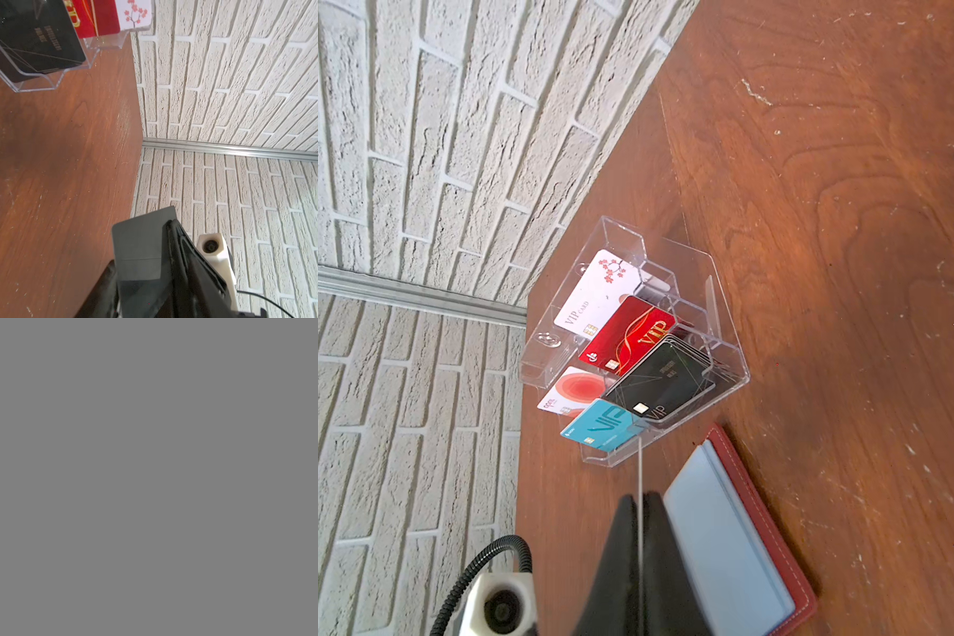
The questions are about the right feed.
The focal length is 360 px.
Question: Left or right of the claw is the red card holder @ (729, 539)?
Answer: Right

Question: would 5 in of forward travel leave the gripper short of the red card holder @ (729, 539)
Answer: Nope

